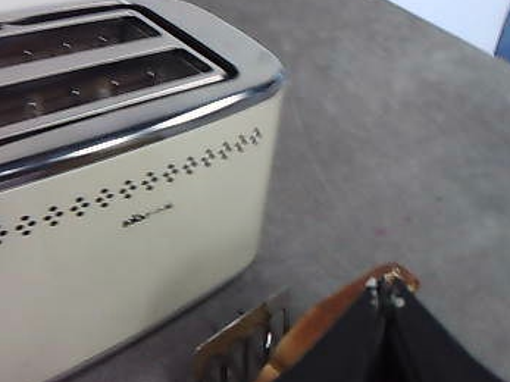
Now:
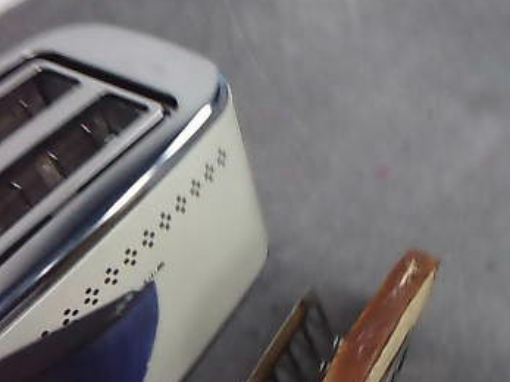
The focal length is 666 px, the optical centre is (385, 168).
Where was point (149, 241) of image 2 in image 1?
[170, 176]
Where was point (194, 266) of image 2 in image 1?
[192, 227]
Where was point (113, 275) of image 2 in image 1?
[129, 189]
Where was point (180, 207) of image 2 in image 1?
[205, 161]
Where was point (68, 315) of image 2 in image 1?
[78, 203]
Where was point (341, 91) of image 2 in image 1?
[364, 155]
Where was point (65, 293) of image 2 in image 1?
[83, 182]
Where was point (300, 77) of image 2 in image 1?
[331, 132]
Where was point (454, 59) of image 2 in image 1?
[474, 162]
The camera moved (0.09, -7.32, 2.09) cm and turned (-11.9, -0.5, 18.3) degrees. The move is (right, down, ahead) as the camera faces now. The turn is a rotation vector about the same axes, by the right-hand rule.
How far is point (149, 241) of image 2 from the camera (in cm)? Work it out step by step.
In image 1: (170, 176)
Lens distortion: small
Corrected for the turn = (170, 176) rotated by (11.9, 0.5, -18.3) degrees = (166, 106)
Parallax in y = 106 - 241 = -135 px
Pixels from centre = 106 - 168 = -62 px
Depth = (focal length * move down - pixels from centre * move ahead) / parallax = (666 * (-7.32) - (-62) * 2.09) / (-135) = (-4875.12 - (-129.58)) / (-135) = -4745.54 / (-135) = 35.2 cm
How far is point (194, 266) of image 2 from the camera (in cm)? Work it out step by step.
In image 1: (192, 227)
Lens distortion: small
Corrected for the turn = (192, 227) rotated by (11.9, 0.5, -18.3) degrees = (206, 147)
Parallax in y = 147 - 266 = -119 px
Pixels from centre = 147 - 168 = -21 px
Depth = (focal length * move down - pixels from centre * move ahead) / parallax = (666 * (-7.32) - (-21) * 2.09) / (-119) = (-4875.12 - (-43.89)) / (-119) = -4831.23 / (-119) = 40.6 cm
